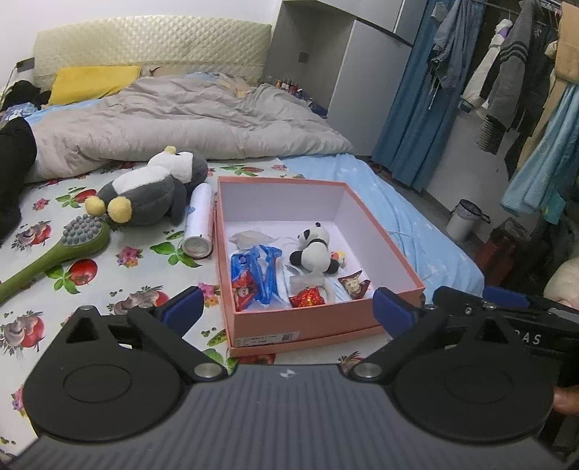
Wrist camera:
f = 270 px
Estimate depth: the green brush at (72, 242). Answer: 0.411 metres.
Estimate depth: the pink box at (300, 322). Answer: 0.349 metres.
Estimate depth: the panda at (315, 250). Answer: 0.532 metres.
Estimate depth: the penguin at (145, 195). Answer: 0.472 metres.
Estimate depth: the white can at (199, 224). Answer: 0.521 metres.
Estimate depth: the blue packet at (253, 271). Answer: 0.453 metres.
